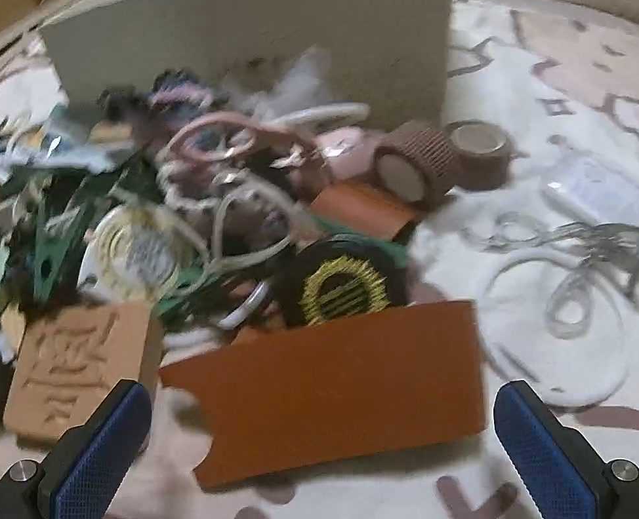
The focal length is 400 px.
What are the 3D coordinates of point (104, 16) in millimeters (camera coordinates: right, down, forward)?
(-146, -166, 210)

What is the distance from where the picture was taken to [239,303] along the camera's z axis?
0.547ft

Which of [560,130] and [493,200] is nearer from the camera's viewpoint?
[493,200]

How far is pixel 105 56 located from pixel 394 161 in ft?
0.727

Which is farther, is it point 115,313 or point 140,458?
point 115,313

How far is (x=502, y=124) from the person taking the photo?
253 mm

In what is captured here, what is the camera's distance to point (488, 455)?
0.393ft

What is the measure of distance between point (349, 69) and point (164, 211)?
0.451 ft

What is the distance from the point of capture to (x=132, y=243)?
165mm

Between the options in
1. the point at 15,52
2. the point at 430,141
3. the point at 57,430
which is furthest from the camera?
the point at 15,52

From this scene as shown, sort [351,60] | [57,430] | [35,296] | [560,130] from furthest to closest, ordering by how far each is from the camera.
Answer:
[560,130], [351,60], [35,296], [57,430]

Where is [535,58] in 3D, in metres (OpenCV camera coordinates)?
(0.219, -0.207, 0.335)

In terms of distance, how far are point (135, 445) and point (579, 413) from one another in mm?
155

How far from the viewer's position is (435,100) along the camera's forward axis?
229 mm

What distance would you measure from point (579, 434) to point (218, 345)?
13.2 centimetres

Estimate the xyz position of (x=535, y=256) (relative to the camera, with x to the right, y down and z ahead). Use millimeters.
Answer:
(104, -2, 177)

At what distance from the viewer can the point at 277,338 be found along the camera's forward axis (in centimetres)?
12.5

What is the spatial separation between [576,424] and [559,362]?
2.9cm

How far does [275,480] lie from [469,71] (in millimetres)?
344

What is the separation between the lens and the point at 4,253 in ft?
0.573

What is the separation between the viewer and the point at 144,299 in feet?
0.536

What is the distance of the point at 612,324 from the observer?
149mm

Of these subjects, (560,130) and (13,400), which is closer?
(13,400)
